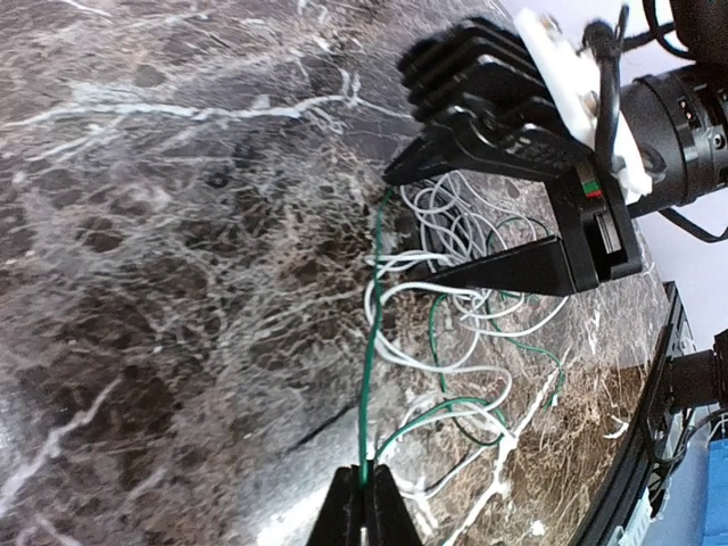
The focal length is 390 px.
For pixel (223, 531) versus pixel (660, 504), the deeper object is pixel (660, 504).
Of the two, pixel (501, 280) and pixel (476, 486), the farther is pixel (476, 486).
In this photo, of pixel (611, 237) and pixel (548, 471), the one closer to the camera is pixel (611, 237).
